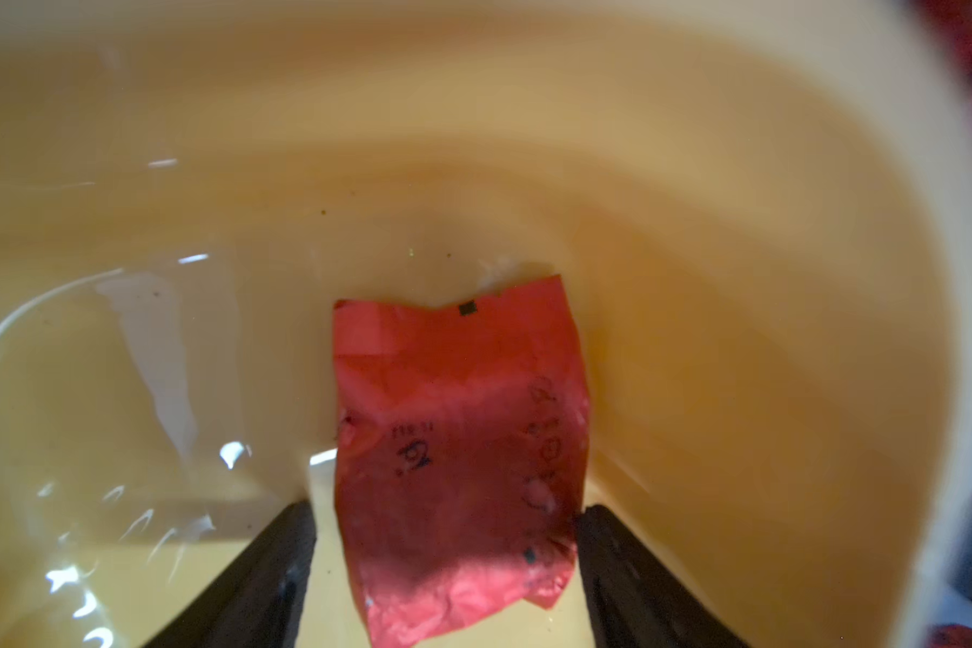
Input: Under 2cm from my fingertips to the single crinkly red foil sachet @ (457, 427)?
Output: no
